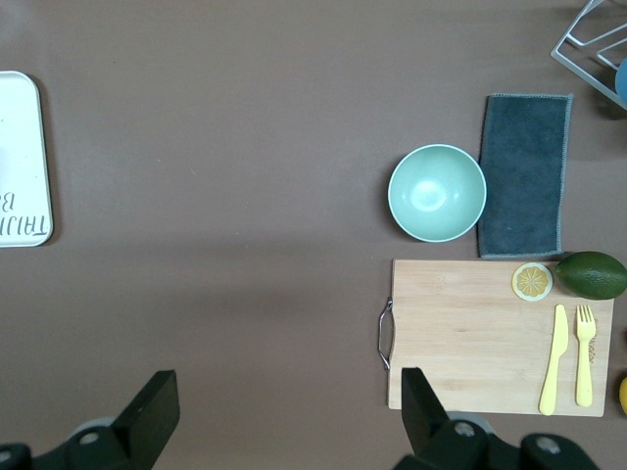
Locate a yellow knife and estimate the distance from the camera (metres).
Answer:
(554, 360), 0.572 metres

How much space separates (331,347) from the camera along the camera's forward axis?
1.950 feet

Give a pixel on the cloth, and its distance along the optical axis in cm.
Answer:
[525, 176], 55.5 cm

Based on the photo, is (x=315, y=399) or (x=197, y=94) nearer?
(x=197, y=94)

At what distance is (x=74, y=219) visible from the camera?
59.3 centimetres

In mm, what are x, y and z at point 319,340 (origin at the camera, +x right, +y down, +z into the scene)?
(7, 163, 594)

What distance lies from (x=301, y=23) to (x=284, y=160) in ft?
0.65

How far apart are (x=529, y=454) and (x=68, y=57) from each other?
0.72 meters

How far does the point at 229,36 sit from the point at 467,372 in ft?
2.04

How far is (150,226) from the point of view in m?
0.59

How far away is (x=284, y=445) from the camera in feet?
2.01

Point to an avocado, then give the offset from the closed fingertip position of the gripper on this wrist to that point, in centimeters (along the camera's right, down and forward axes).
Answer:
(592, 275), offset (38.0, -0.8, 33.7)

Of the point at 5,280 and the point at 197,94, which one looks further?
the point at 5,280

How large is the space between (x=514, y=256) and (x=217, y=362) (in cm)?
49.1

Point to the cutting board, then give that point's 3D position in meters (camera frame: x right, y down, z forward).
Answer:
[469, 332], at (0.234, 0.146, 0.574)

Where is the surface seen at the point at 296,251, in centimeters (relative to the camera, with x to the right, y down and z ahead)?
(-3.0, 2.2, 58.2)

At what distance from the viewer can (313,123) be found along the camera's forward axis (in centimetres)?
56.3

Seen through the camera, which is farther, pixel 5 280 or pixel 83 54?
pixel 5 280

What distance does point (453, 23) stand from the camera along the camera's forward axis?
54.1 centimetres

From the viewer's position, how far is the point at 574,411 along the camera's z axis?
0.58 meters

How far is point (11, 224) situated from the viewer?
23.41 inches

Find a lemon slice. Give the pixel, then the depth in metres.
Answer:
(533, 283), 0.560 metres

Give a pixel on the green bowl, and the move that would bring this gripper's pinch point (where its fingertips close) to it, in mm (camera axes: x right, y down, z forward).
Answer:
[438,192], offset (191, -125, 392)
